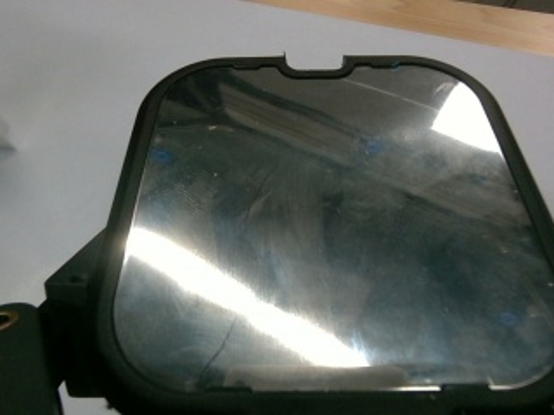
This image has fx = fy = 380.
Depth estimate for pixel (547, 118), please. 8.4 inches
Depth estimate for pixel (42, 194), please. 9.2 inches
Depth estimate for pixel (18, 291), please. 7.7 inches
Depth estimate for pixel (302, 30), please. 11.7 inches
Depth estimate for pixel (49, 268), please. 7.9 inches
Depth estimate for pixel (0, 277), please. 8.0 inches
